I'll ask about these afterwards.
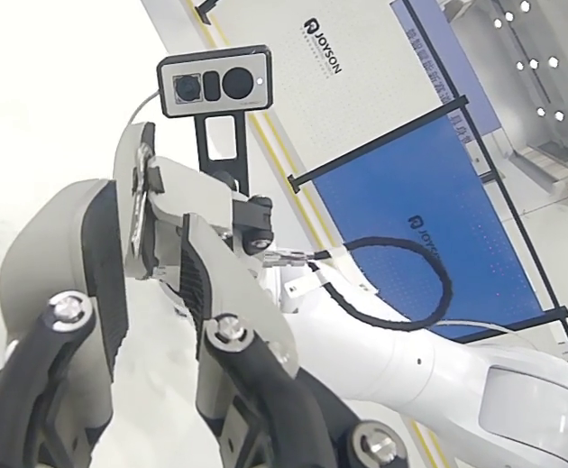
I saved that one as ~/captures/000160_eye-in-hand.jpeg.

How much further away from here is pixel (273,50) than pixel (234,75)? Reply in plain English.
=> The front-to-back separation from pixel (234,75) back to pixel (273,50) is 8.5 feet.
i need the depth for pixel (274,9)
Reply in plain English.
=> From the lens, pixel (274,9) is about 9.0 feet away.
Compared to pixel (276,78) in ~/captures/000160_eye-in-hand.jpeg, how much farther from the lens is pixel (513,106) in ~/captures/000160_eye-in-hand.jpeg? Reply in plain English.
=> The difference in camera distance, pixel (513,106) in ~/captures/000160_eye-in-hand.jpeg minus pixel (276,78) in ~/captures/000160_eye-in-hand.jpeg, is 13.3 feet.
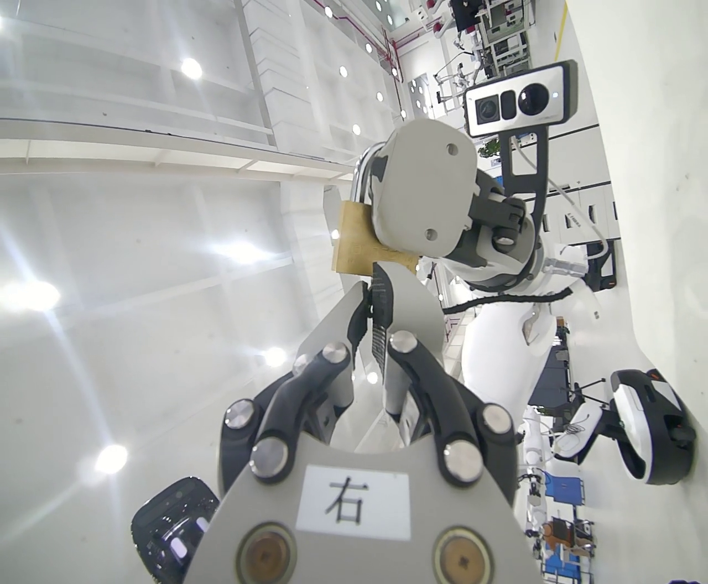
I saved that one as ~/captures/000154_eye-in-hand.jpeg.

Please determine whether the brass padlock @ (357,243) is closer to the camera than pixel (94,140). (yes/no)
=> yes
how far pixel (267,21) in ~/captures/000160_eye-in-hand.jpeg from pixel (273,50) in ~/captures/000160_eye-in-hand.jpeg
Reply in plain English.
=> The Euclidean distance from pixel (267,21) in ~/captures/000160_eye-in-hand.jpeg to pixel (273,50) in ~/captures/000160_eye-in-hand.jpeg measures 0.6 feet.
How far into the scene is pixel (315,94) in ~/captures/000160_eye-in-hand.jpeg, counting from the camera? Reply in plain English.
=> The camera depth at pixel (315,94) in ~/captures/000160_eye-in-hand.jpeg is 9.4 feet.
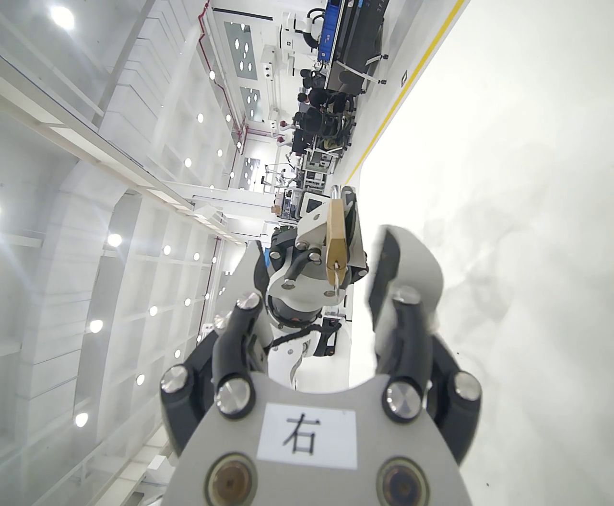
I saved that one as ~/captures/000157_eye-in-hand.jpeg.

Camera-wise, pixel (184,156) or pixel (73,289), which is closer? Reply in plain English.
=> From the camera's viewpoint, the closer of pixel (184,156) and pixel (73,289) is pixel (73,289).
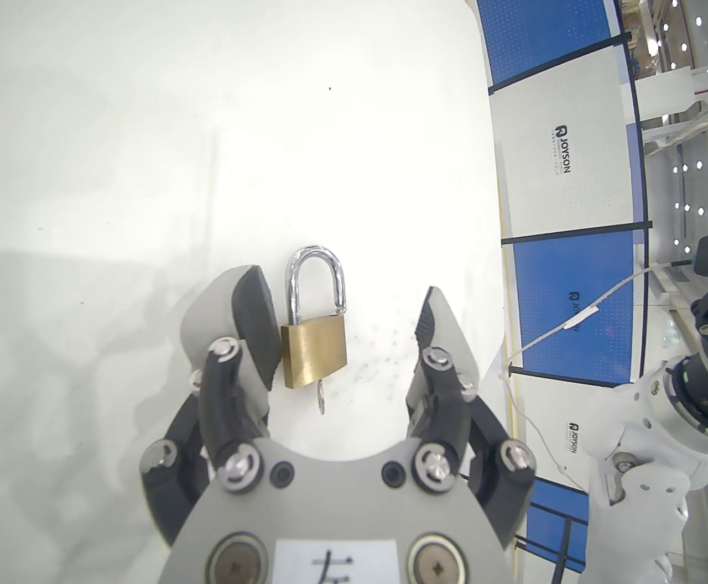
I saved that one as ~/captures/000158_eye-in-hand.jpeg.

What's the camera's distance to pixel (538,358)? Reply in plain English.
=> The range from the camera to pixel (538,358) is 8.5 feet.
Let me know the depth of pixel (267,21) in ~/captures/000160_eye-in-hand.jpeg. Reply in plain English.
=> Judging by eye, pixel (267,21) in ~/captures/000160_eye-in-hand.jpeg is 9.1 feet from the camera.
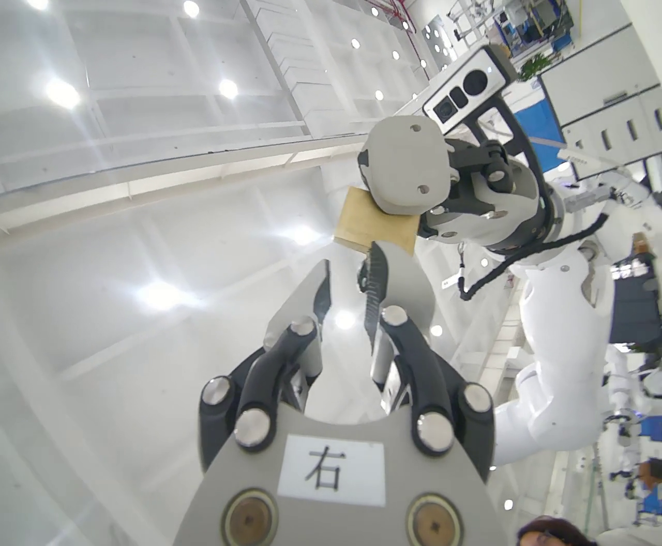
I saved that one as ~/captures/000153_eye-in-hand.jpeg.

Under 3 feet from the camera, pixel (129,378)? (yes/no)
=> no
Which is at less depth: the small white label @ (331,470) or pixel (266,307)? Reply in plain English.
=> For the small white label @ (331,470) versus pixel (266,307), closer to the camera is the small white label @ (331,470).
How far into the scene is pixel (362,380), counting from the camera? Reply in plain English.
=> The camera depth at pixel (362,380) is 10.1 feet.
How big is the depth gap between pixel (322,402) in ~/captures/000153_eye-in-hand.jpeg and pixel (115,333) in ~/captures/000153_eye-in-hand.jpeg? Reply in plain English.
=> Pixel (322,402) in ~/captures/000153_eye-in-hand.jpeg sits deeper in the scene than pixel (115,333) in ~/captures/000153_eye-in-hand.jpeg, by 2.9 feet.
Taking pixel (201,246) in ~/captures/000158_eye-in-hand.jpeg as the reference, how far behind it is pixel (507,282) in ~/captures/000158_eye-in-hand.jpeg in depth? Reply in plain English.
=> The front-to-back separation from pixel (201,246) in ~/captures/000158_eye-in-hand.jpeg back to pixel (507,282) in ~/captures/000158_eye-in-hand.jpeg is 8.2 feet.
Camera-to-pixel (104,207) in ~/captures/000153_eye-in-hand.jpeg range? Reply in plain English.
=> Looking through the camera, pixel (104,207) in ~/captures/000153_eye-in-hand.jpeg is about 6.0 feet away.
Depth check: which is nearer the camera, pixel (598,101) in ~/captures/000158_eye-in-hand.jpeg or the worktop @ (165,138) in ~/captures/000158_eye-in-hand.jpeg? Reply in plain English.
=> From the camera's viewpoint, the closer of pixel (598,101) in ~/captures/000158_eye-in-hand.jpeg and the worktop @ (165,138) in ~/captures/000158_eye-in-hand.jpeg is the worktop @ (165,138) in ~/captures/000158_eye-in-hand.jpeg.
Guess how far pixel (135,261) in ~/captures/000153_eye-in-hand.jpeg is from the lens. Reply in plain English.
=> Judging by eye, pixel (135,261) in ~/captures/000153_eye-in-hand.jpeg is 6.6 feet from the camera.
